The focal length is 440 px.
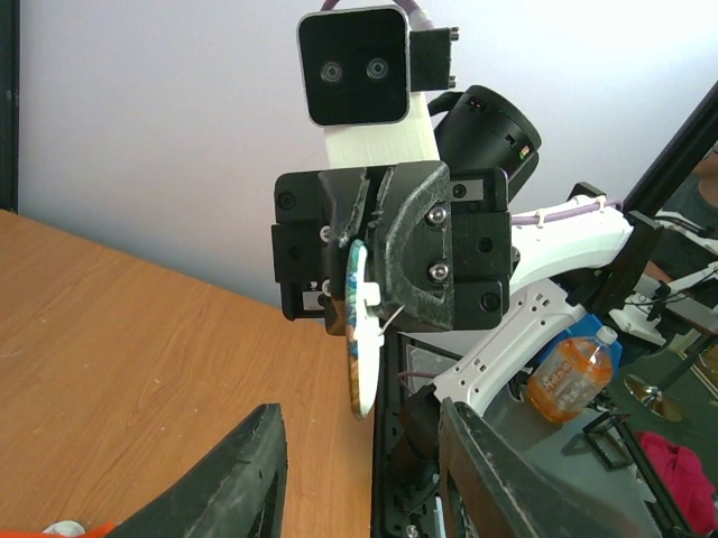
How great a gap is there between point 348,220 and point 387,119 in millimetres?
77

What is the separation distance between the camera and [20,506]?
0.419 m

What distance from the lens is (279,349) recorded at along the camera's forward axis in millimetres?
731

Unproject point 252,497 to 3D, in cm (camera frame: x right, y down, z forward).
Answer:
(-1.5, 3.4, 6.6)

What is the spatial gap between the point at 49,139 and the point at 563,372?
39.14 inches

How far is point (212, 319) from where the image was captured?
2.379 feet

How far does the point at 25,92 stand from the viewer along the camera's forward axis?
2.307ft

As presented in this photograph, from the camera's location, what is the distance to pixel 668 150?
67.2cm

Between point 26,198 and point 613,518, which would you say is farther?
point 26,198

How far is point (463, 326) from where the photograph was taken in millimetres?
181

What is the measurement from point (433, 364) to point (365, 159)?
2.328 feet

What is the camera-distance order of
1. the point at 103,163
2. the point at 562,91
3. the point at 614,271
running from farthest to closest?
the point at 103,163 > the point at 562,91 > the point at 614,271

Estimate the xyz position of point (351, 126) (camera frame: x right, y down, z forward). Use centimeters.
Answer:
(-0.2, -6.2, 18.7)

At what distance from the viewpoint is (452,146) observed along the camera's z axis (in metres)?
0.250

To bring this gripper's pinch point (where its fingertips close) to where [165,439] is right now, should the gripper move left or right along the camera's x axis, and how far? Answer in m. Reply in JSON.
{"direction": "left", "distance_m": 0.231}

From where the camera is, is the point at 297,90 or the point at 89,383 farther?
the point at 297,90

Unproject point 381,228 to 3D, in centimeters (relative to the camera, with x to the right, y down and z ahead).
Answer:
(0.7, -1.1, 11.5)

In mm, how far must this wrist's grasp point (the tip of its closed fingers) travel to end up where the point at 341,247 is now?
44

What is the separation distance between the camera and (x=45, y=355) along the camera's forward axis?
0.556 metres

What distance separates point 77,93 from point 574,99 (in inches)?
30.73

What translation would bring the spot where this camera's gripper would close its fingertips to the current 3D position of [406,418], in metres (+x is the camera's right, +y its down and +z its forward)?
(0.065, 0.156, 0.469)

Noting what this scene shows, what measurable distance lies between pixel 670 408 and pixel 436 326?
10.653 feet

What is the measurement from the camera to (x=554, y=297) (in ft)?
1.607

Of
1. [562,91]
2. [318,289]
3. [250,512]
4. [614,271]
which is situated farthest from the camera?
[562,91]

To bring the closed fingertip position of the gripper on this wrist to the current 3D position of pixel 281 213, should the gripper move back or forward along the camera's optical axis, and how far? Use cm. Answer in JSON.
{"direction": "forward", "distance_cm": 9.3}

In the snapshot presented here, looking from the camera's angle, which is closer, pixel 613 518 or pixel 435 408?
pixel 435 408

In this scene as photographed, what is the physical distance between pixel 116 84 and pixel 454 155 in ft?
2.165
